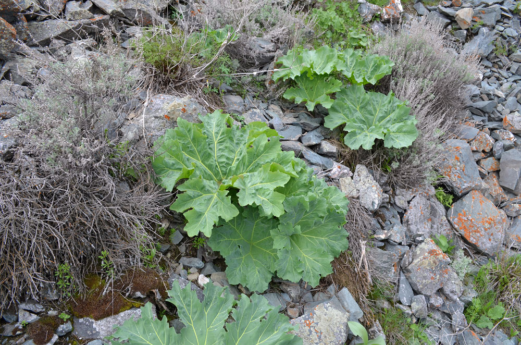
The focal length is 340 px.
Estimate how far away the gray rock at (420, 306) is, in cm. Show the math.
Edges: (419, 294), (419, 318)
Real size ≈ 24.3 cm
Size in the image = 318 − 294 = 24 px
Depth = focal length × real size / size in the image = 340 × 24.3 / 24 = 344.2 cm
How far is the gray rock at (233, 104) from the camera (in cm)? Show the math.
Edges: (224, 103), (244, 103)
Real size ≈ 23.9 cm
Size in the image = 244 − 224 = 20 px
Depth = focal length × real size / size in the image = 340 × 23.9 / 20 = 406.3 cm
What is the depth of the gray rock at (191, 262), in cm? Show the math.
Edges: (179, 260), (204, 264)
Real size ≈ 21.6 cm
Size in the image = √((204 − 179)² + (264 − 260)²) = 25 px
Depth = focal length × real size / size in the image = 340 × 21.6 / 25 = 293.8 cm
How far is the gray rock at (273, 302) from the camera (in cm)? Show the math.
Edges: (270, 292), (281, 311)
Real size ≈ 18.6 cm
Size in the image = √((281 − 270)² + (311 − 292)²) = 22 px
Depth = focal length × real size / size in the image = 340 × 18.6 / 22 = 287.5 cm
